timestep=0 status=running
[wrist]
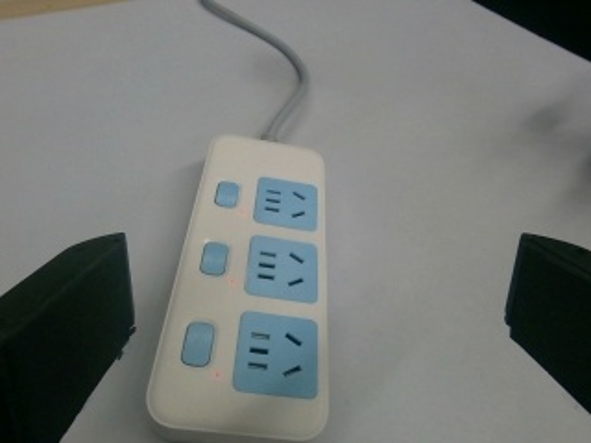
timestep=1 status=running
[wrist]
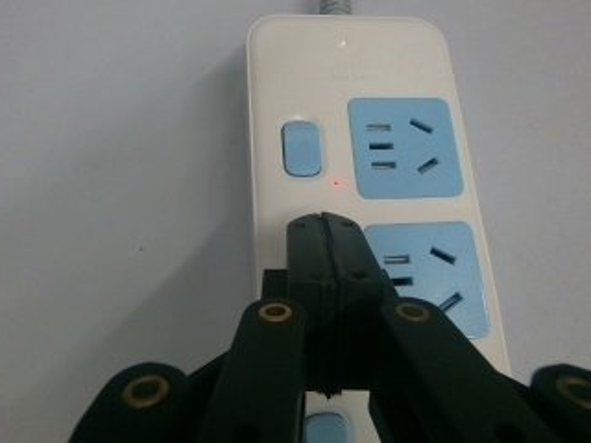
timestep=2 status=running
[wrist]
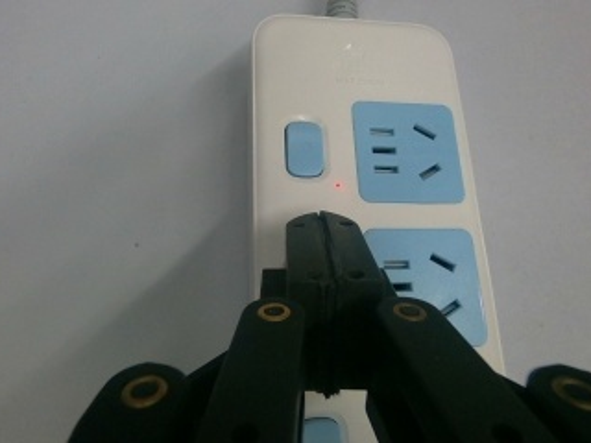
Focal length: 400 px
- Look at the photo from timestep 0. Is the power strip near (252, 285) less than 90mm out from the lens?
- no
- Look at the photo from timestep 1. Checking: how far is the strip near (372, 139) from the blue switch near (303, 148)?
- 22mm
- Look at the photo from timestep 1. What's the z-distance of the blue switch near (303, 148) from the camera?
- 126mm
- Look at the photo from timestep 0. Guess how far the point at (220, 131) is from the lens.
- 289mm
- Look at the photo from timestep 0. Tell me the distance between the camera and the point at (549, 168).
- 348mm
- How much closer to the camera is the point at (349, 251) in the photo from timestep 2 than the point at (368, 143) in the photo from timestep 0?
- 233mm
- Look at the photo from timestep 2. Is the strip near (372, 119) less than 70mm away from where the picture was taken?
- no
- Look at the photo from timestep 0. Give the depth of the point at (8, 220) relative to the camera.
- 210mm
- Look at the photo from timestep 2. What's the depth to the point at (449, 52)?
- 143mm
